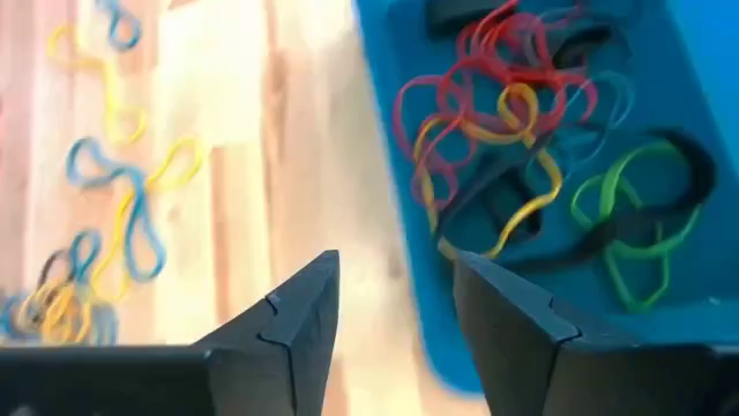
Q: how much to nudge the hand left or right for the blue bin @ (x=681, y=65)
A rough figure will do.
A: Right by 17 cm
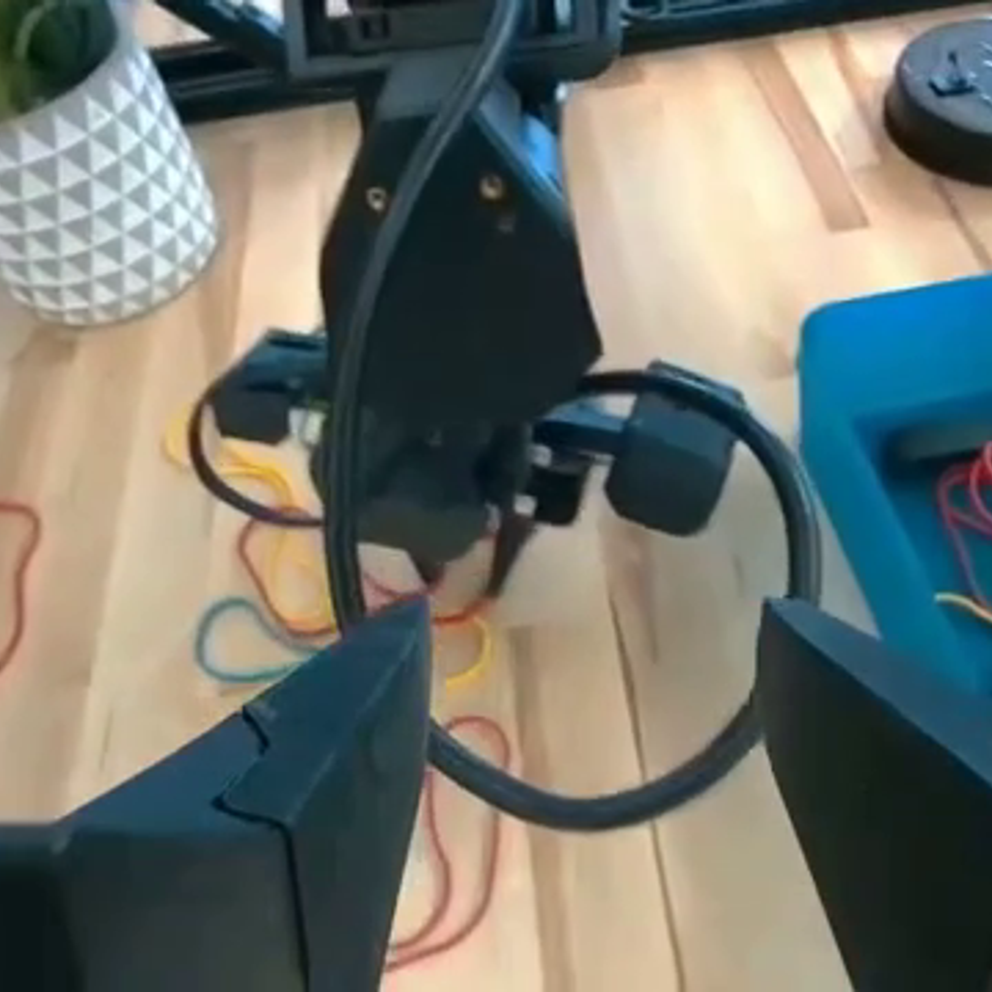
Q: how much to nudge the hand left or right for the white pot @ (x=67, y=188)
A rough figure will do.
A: Left by 23 cm
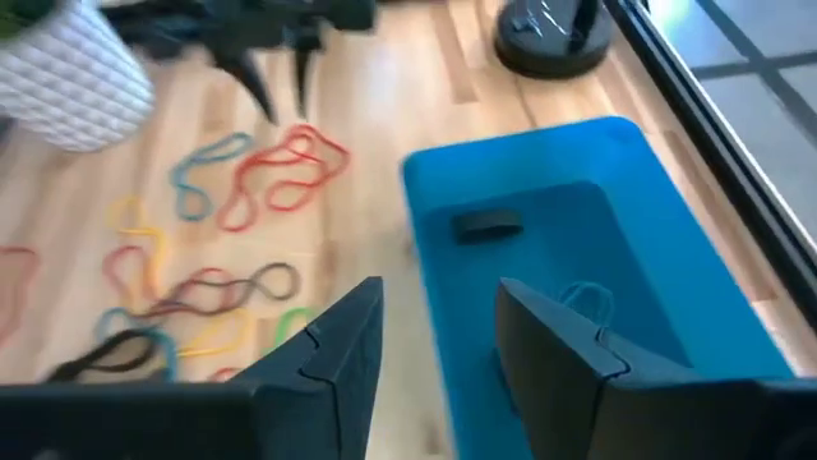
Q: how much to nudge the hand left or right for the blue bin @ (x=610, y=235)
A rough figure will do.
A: Right by 16 cm
